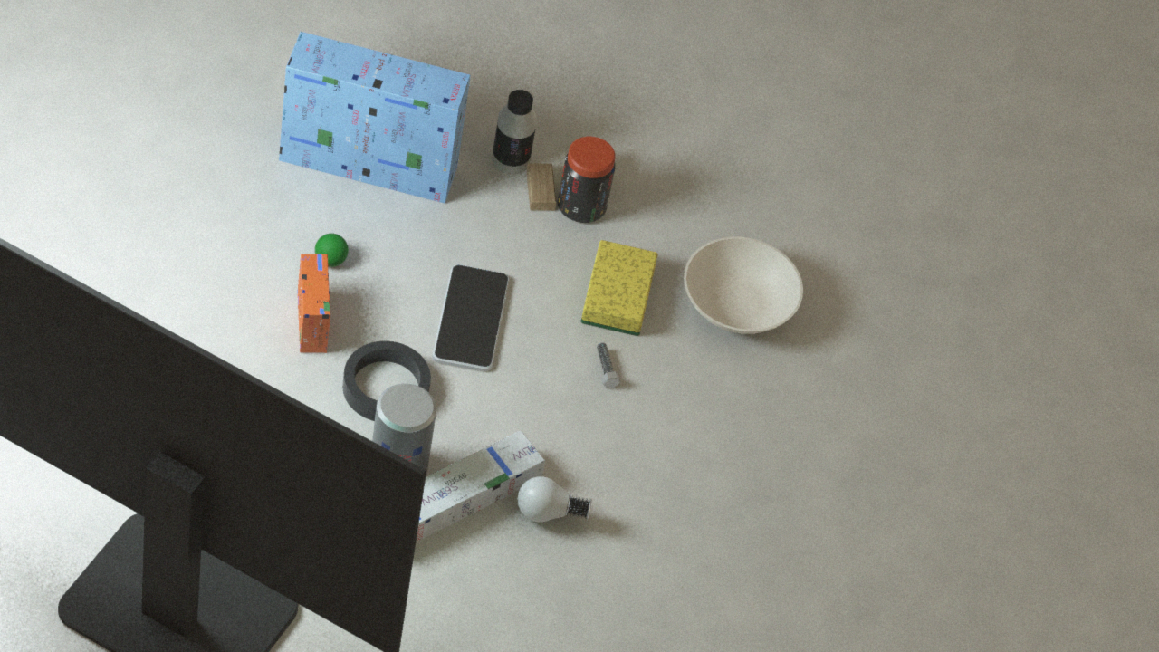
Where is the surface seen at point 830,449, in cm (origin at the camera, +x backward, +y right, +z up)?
(-363.2, 29.1, -14.3)

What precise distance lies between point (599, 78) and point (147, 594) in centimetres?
98.2

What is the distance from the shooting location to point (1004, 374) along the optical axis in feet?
12.25

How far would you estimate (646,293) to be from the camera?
3701mm

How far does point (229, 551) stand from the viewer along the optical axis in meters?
3.24

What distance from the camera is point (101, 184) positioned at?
12.265ft

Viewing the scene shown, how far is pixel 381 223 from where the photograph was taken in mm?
3756

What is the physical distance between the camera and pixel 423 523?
3459 millimetres

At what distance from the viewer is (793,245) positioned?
3.81 m

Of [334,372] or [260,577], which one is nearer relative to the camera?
[260,577]

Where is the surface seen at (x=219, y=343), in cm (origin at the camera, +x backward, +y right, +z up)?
(-361.5, -41.5, -2.0)

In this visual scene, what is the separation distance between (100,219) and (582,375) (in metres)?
0.60

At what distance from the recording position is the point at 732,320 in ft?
12.23

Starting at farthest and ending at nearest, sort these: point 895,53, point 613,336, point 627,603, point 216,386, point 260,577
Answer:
1. point 895,53
2. point 613,336
3. point 627,603
4. point 260,577
5. point 216,386

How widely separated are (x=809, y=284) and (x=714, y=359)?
0.17 metres

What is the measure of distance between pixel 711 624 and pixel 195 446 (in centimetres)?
65.8
